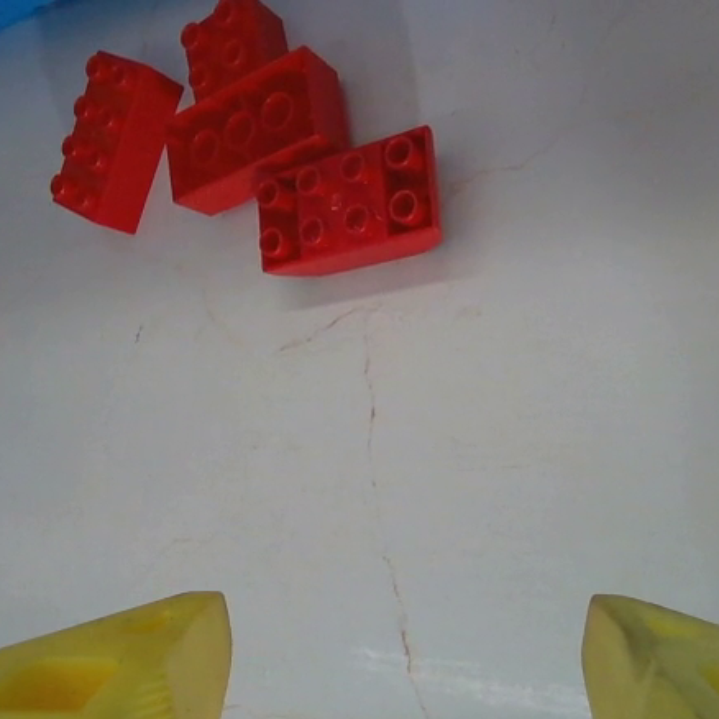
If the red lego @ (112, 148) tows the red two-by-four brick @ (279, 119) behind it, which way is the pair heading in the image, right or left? left
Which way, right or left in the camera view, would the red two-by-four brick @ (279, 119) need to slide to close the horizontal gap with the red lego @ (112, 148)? left
